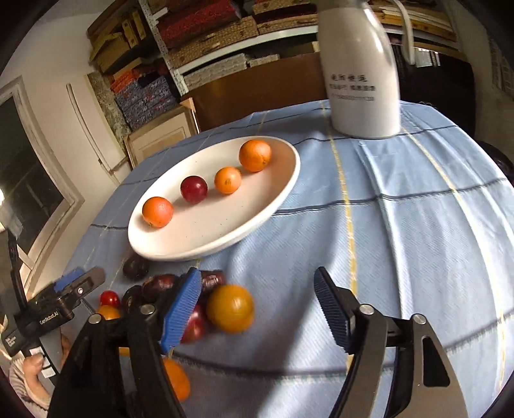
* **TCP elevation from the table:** 3.9 cm
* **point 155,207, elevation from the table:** 4.4 cm
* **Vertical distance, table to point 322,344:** 0.0 cm
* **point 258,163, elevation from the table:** 2.3 cm
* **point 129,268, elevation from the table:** 1.8 cm
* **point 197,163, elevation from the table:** 1.8 cm
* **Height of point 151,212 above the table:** 4.3 cm
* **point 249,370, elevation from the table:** 0.0 cm
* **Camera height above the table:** 15.2 cm
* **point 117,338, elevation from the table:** 9.7 cm
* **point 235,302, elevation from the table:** 3.0 cm
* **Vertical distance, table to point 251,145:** 4.7 cm
